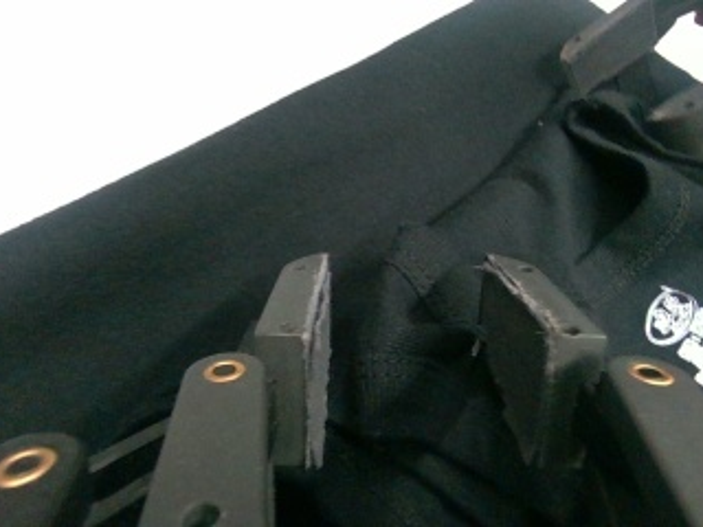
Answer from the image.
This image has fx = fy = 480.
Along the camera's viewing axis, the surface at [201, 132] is 15.5 cm out.
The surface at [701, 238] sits 15.4 cm from the camera.
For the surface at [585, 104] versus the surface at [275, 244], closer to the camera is the surface at [275, 244].
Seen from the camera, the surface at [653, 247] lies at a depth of 14.6 cm.
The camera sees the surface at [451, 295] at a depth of 11.2 cm.
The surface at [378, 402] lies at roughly 9.3 cm from the camera.
